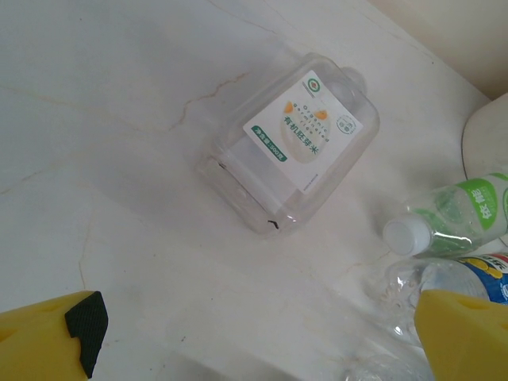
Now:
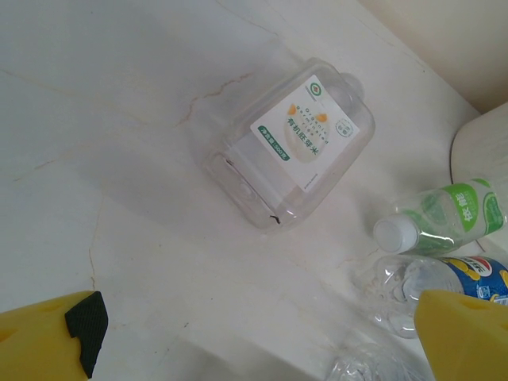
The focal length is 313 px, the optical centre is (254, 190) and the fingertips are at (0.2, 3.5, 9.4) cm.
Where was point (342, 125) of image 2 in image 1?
[344, 121]
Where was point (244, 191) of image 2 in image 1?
[241, 195]
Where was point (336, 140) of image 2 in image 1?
[337, 137]
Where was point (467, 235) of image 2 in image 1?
[486, 234]
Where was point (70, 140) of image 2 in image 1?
[60, 149]
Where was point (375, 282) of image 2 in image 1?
[388, 289]
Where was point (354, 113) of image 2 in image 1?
[357, 109]
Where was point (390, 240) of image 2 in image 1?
[401, 242]
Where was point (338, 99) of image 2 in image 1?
[339, 95]
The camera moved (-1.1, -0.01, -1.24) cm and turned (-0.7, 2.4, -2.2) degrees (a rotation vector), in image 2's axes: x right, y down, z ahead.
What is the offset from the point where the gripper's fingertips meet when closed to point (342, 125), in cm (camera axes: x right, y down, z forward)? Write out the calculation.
In image 1: (344, 121)
Lens distortion: small
Without the rotation = (344, 121) rotated by (0.7, -2.4, 2.2) degrees = (333, 121)
Parallax in x = 333 - 342 = -9 px, too small to triangulate
Depth ~ 24.9 cm
Right of the camera = (x - centre x) * depth / focal length = (342 - 254) * 24.9 / 313 = 7.0 cm
Down from the camera = (y - centre y) * depth / focal length = (125 - 190) * 24.9 / 313 = -5.2 cm
Offset = (right, down, depth) - fingertips = (7.0, -5.2, 24.9) - (0.2, 3.5, 9.4) = (6.8, -8.7, 15.5) cm
Is that point where the fingertips would close? no
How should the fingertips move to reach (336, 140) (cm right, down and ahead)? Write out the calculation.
In image 1: (337, 137)
Lens distortion: small
Without the rotation = (337, 137) rotated by (0.7, -2.4, 2.2) degrees = (325, 137)
Parallax in x = 325 - 336 = -11 px
Pixels from centre = 325 - 254 = 71 px
Depth = (focal length * move right - pixels from centre * move ahead) / parallax = (313 * (-1.1) - 71 * (-1.24)) / (-11) = (-344.3 - (-88.04)) / (-11) = -256.26 / (-11) = 23.3 cm
Right of the camera = (x - centre x) * depth / focal length = (336 - 254) * 23.3 / 313 = 6.1 cm
Down from the camera = (y - centre y) * depth / focal length = (140 - 190) * 23.3 / 313 = -3.7 cm
Offset = (right, down, depth) - fingertips = (6.1, -3.7, 23.3) - (0.2, 3.5, 9.4) = (5.9, -7.2, 13.9) cm
Is that point where the fingertips would close? no
